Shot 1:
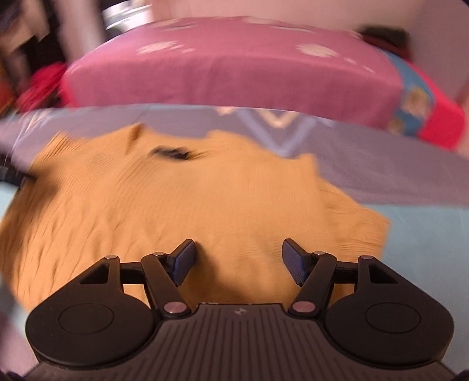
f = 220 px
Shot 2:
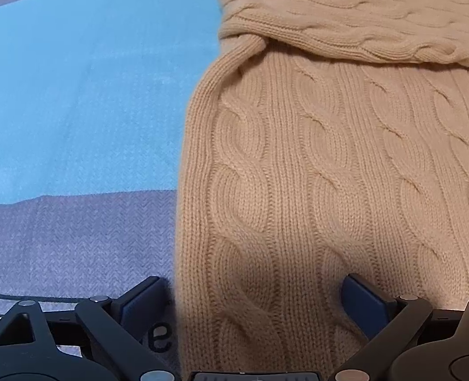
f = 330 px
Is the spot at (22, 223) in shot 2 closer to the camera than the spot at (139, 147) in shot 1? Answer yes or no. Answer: Yes.
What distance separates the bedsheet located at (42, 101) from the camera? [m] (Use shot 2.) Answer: Around 0.220 m.
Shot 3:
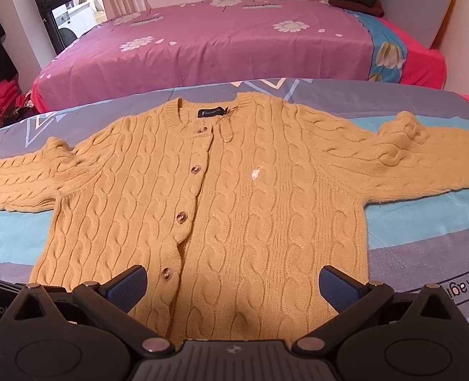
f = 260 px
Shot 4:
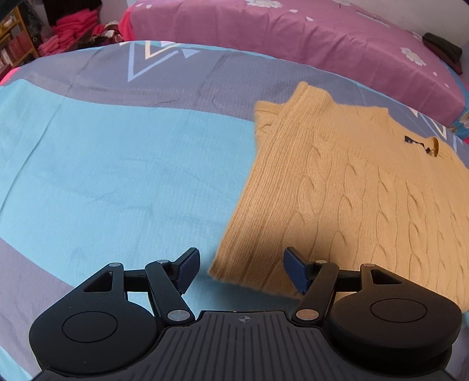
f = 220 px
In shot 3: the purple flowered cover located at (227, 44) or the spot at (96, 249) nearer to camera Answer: The spot at (96, 249).
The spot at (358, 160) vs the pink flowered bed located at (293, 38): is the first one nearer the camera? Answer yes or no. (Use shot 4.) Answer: Yes.
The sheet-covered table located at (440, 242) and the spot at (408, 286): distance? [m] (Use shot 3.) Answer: Around 0.089 m.
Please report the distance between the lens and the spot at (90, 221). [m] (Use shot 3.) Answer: Around 0.371 m.
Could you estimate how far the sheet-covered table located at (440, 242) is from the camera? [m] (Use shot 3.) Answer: Around 0.274 m.
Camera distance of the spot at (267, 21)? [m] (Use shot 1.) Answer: Around 0.948 m.
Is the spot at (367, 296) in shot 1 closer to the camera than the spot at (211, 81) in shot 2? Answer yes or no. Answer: Yes.
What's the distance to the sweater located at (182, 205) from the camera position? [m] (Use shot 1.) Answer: Around 0.200 m.
